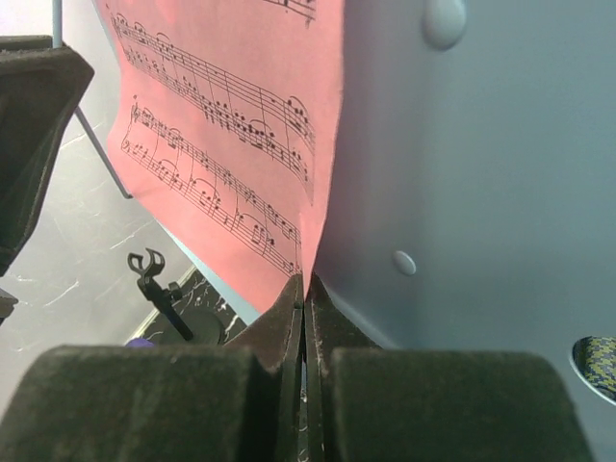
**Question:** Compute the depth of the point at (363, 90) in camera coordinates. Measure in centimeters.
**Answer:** 8.6 centimeters

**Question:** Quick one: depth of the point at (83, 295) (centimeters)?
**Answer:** 62.8 centimeters

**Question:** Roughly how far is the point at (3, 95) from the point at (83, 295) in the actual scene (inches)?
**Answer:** 23.5 inches

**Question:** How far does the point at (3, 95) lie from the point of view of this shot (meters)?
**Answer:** 0.122 meters

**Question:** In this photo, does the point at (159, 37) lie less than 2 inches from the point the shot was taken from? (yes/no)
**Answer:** no

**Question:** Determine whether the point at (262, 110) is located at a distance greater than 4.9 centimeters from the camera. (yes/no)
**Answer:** yes

